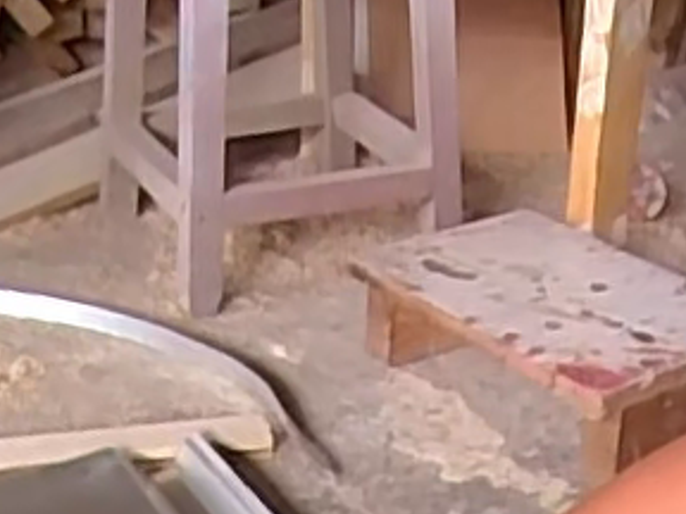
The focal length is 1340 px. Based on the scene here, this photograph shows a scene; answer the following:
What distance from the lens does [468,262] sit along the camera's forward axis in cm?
118.7

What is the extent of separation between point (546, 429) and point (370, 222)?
453mm

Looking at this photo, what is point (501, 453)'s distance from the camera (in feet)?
3.626

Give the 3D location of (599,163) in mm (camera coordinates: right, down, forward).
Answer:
(251, -92, 1313)

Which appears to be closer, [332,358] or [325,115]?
[332,358]

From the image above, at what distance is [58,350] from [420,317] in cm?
34.1

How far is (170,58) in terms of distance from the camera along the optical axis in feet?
5.685

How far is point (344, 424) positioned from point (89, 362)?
0.261 metres

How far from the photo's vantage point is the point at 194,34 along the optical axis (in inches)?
49.19

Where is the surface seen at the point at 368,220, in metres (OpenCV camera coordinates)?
(0.029, -0.042, 1.526)

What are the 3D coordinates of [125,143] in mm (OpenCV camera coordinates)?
(-244, -127, 1524)

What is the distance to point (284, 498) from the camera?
1.014 meters

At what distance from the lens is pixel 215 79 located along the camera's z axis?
1.311 m

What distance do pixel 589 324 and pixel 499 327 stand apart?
7.4cm

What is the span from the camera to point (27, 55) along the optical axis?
1.961 meters

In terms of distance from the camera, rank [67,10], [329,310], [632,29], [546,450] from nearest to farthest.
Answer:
[546,450], [632,29], [329,310], [67,10]

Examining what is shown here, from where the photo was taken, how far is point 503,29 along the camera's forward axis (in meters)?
1.731

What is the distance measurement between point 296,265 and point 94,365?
0.990 feet

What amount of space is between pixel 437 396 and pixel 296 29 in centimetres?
80.0

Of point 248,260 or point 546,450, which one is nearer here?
point 546,450

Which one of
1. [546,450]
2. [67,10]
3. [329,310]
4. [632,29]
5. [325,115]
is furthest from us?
[67,10]

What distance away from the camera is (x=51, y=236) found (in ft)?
4.939

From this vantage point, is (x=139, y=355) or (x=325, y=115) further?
(x=325, y=115)
